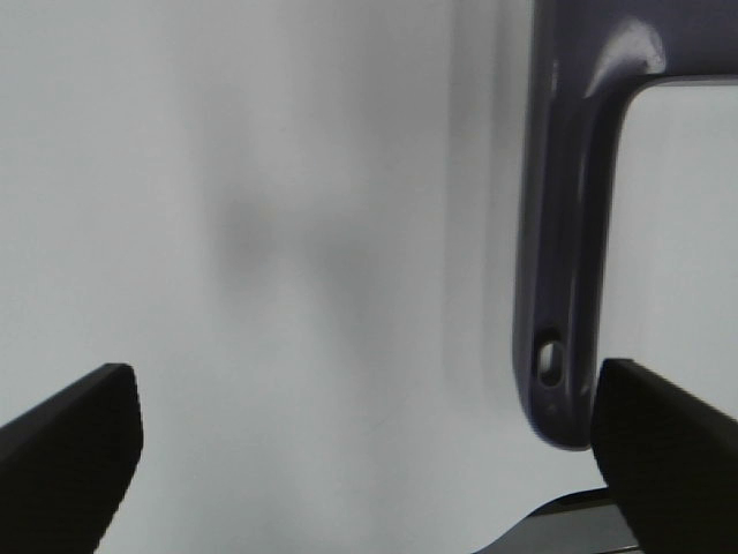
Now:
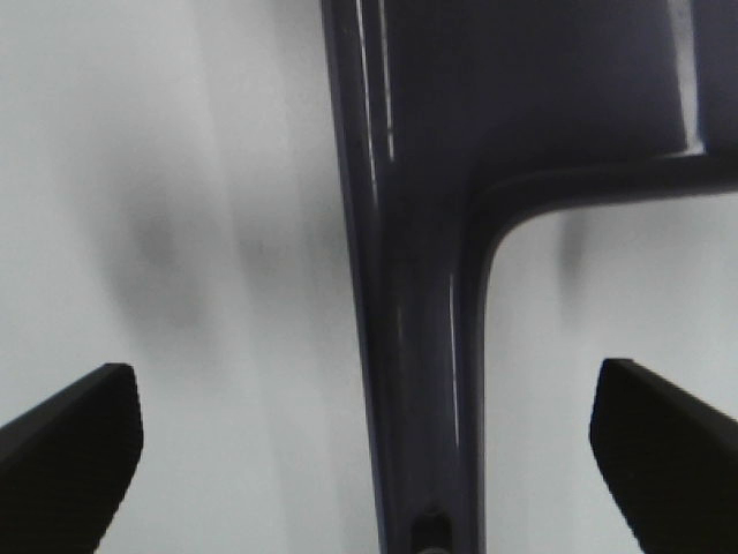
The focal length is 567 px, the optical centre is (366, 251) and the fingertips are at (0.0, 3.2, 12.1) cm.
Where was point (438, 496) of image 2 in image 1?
[553, 314]
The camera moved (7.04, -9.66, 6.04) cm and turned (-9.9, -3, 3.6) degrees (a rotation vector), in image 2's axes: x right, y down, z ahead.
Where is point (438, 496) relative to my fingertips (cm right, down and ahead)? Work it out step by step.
Same point in image 1: (553, 314)
Lens distortion: small
Without the rotation = (553, 314) rotated by (9.9, 3, -3.6) degrees = (587, 203)
Parallax in y = 203 − 496 = -293 px
Pixels from centre = 203 − 251 = -48 px
Depth = (focal length × move down − pixels from centre × move ahead) / parallax = (567 × (-9.66) − (-48) × 6.04) / (-293) = (-5477.22 − (-289.92)) / (-293) = -5187.3 / (-293) = 17.7 cm
Right of the camera = (x − centre x) × depth / focal length = (438 − 366) × 17.7 / 567 = 2.2 cm
Down from the camera = (y − centre y) × depth / focal length = (496 − 251) × 17.7 / 567 = 7.6 cm
Offset = (right, down, depth) − fingertips = (2.2, 7.6, 17.7) − (0.0, 3.2, 12.1) = (2.2, 4.4, 5.6) cm
Between the fingers? no
